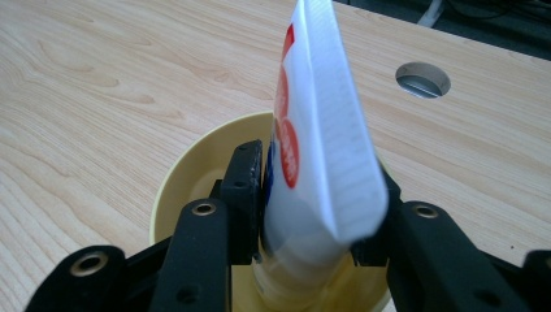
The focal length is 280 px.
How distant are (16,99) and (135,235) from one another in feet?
0.683

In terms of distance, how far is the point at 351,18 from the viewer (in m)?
0.327

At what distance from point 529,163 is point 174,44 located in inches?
13.64

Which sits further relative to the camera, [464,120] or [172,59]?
[172,59]

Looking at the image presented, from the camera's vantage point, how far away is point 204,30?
32.6cm

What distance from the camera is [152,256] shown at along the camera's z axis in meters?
0.066

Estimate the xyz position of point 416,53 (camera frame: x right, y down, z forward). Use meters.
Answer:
(0.145, -0.105, 0.289)

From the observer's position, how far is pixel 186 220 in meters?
0.067

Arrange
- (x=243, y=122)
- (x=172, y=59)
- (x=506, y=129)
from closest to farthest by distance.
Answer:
(x=243, y=122), (x=506, y=129), (x=172, y=59)

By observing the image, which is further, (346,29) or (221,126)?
(346,29)

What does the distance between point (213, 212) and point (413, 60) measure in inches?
11.22

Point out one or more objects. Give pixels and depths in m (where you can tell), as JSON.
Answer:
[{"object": "yellow cup", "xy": [195, 163], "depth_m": 0.116}, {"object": "white tube", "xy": [319, 150]}]

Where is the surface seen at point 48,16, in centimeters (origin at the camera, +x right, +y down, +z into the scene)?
(-28.7, -17.7, 35.6)

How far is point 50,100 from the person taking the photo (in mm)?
273

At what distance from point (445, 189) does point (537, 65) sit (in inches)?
7.25

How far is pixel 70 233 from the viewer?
199 mm

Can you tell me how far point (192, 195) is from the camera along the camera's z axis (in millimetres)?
111

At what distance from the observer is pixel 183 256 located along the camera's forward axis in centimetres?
5.6
